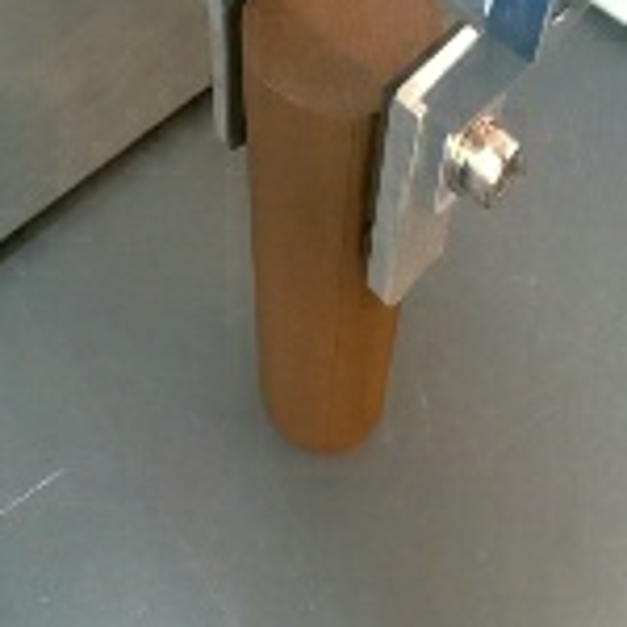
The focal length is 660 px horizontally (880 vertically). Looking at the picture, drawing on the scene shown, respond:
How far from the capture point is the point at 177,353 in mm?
215

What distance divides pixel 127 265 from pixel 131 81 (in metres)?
0.056

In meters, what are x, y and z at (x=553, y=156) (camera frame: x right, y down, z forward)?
(0.092, -0.045, 0.257)

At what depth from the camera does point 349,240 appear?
141mm

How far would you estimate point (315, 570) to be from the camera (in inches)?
7.16

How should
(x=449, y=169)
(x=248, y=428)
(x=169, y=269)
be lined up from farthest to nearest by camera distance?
1. (x=169, y=269)
2. (x=248, y=428)
3. (x=449, y=169)

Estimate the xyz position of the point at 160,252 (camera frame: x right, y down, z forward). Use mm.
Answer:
(-55, -16, 235)

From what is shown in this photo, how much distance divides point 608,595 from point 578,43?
0.609ft

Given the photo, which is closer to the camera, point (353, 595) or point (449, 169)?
point (449, 169)

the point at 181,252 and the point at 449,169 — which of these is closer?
the point at 449,169

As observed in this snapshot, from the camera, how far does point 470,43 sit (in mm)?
119

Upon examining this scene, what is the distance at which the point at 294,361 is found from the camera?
175 mm

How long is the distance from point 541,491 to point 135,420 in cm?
12.3

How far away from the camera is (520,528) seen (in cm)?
18.7

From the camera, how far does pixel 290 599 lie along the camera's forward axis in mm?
178

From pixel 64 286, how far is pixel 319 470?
0.104 m

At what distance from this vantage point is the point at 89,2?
23.8cm

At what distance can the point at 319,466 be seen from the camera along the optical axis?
7.73 inches

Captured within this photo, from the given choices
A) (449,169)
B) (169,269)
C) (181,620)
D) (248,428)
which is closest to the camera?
(449,169)

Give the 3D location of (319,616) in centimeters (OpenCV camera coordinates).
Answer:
(0.2, 6.1, 17.6)

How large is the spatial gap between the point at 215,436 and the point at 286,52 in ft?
0.330

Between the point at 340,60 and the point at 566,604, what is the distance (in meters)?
0.124

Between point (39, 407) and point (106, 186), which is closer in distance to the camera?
point (39, 407)
